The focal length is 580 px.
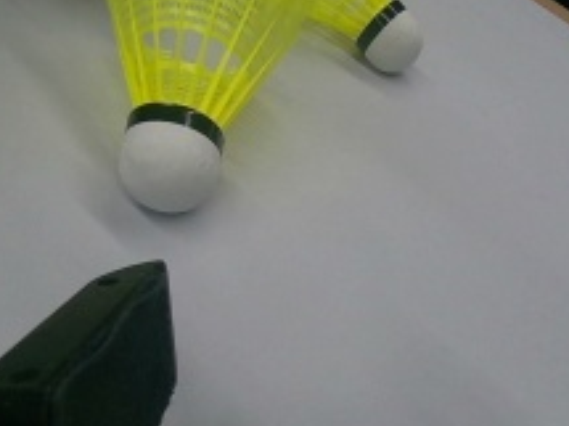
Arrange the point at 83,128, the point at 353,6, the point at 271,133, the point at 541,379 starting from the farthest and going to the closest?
1. the point at 353,6
2. the point at 271,133
3. the point at 83,128
4. the point at 541,379

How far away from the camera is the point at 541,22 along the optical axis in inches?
14.46

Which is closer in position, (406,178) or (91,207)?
(91,207)

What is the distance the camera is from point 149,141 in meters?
0.152

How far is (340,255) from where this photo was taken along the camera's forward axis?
176mm

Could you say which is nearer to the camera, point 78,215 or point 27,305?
point 27,305

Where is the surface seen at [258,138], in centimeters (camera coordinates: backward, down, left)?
(-20.5, -2.5, 0.8)

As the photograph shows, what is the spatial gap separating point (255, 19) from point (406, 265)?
0.285 feet

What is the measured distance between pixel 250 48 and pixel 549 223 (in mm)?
131

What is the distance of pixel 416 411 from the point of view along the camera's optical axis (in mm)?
144

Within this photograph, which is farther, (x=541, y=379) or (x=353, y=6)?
(x=353, y=6)

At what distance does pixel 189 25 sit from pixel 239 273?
0.231ft

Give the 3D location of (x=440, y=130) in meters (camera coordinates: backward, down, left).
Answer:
(-0.241, -0.035, -0.067)

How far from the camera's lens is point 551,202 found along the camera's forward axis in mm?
227

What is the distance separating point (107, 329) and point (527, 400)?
0.127m

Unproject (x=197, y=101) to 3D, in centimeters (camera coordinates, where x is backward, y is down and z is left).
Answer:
(-16.2, -3.0, 2.3)

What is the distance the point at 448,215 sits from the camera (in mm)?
203

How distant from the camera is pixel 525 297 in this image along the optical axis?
18.4cm

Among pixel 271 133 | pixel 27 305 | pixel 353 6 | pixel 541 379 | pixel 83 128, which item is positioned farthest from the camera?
pixel 353 6

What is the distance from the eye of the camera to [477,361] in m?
0.160

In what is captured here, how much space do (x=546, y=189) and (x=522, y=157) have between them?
0.064 feet

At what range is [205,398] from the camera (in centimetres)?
13.4

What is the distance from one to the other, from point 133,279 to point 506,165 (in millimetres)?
190
